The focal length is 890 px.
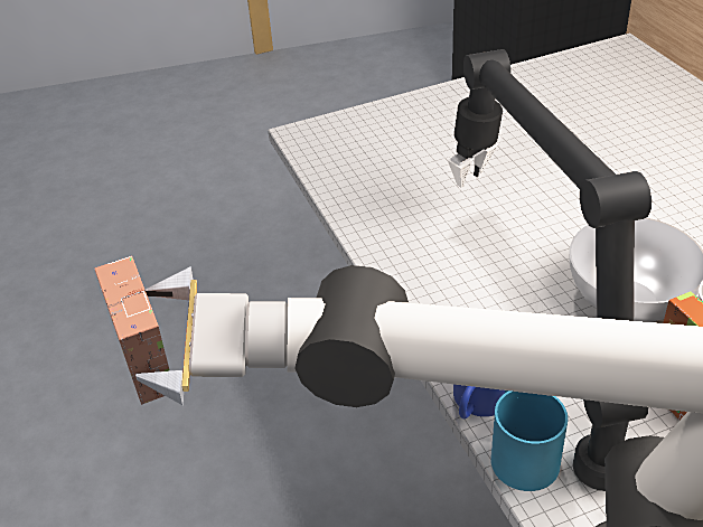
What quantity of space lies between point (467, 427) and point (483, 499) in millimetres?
830

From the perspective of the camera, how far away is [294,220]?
276.4 centimetres

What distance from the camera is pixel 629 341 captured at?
0.81m

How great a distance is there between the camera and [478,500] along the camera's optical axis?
6.513 ft

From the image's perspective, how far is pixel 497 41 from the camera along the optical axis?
9.213 feet

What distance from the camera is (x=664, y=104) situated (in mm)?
1805

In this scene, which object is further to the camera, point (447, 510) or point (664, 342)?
point (447, 510)

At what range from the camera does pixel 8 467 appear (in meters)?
2.11

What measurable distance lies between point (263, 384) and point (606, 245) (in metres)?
1.43

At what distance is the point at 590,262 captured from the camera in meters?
1.42

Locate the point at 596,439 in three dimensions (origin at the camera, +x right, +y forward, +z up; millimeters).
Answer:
(300, 1105, -216)

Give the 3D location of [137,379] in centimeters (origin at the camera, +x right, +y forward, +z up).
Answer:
(-22.2, 91.1, -12.0)

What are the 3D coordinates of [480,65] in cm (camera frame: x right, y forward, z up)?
(19.3, 132.6, 29.7)

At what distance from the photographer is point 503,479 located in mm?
1152

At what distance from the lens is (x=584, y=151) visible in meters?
1.03

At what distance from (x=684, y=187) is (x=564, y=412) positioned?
0.67 meters

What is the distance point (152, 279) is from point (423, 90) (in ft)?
3.60

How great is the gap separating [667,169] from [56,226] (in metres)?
1.92

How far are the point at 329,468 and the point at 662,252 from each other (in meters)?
0.98
